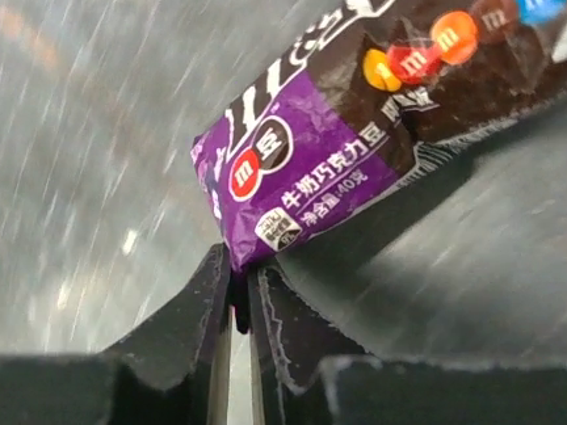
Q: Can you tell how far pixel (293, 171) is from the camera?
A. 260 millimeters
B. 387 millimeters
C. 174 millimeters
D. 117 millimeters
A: D.
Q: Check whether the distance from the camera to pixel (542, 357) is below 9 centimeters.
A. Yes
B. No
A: B.
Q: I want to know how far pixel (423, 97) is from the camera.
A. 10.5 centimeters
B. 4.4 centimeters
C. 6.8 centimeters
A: A.
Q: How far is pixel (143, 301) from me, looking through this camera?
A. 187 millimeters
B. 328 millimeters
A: A.
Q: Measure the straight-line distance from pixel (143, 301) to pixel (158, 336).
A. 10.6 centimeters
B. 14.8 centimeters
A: A.
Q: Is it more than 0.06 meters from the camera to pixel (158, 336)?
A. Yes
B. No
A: A.
